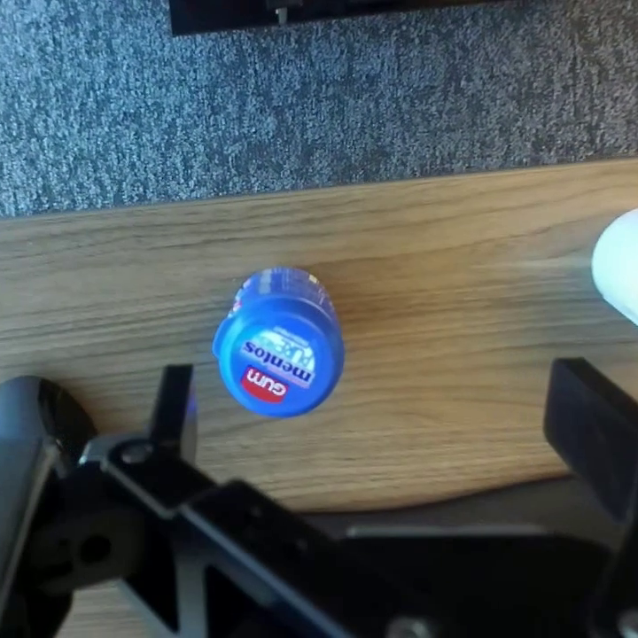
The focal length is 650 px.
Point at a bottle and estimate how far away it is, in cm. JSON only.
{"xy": [279, 344], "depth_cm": 27.5}
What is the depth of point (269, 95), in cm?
105.2
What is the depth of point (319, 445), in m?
0.39
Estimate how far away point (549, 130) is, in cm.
102.9
